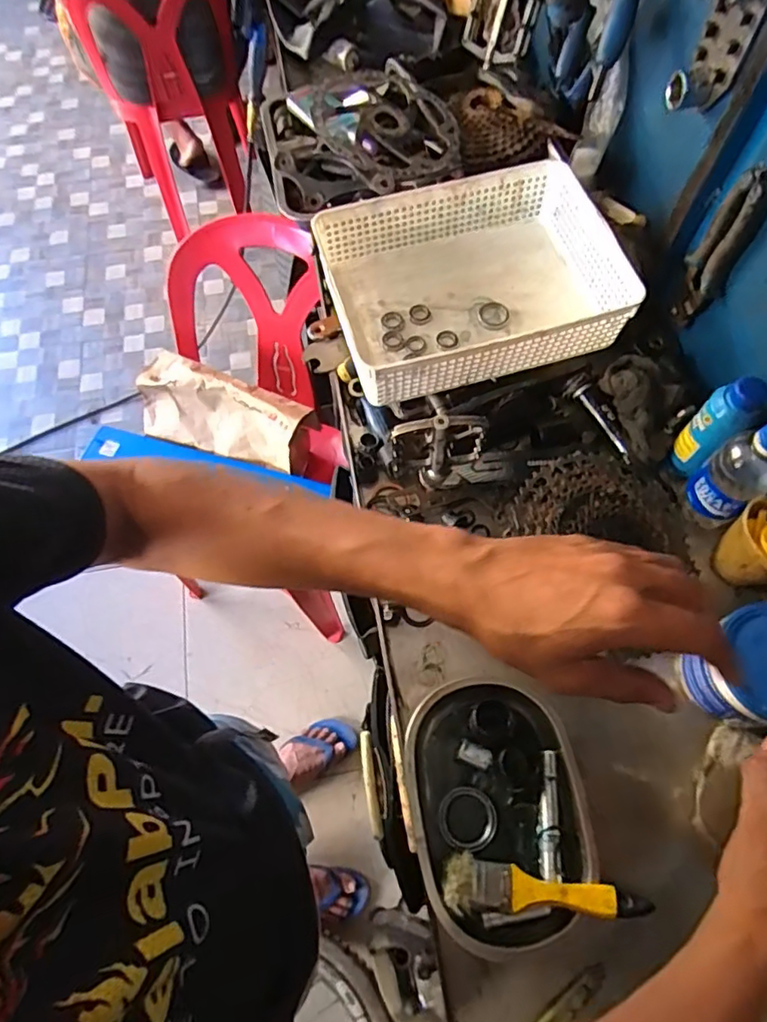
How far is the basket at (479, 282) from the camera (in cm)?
70.0
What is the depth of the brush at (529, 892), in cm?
48.8
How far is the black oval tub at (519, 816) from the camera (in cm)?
54.3
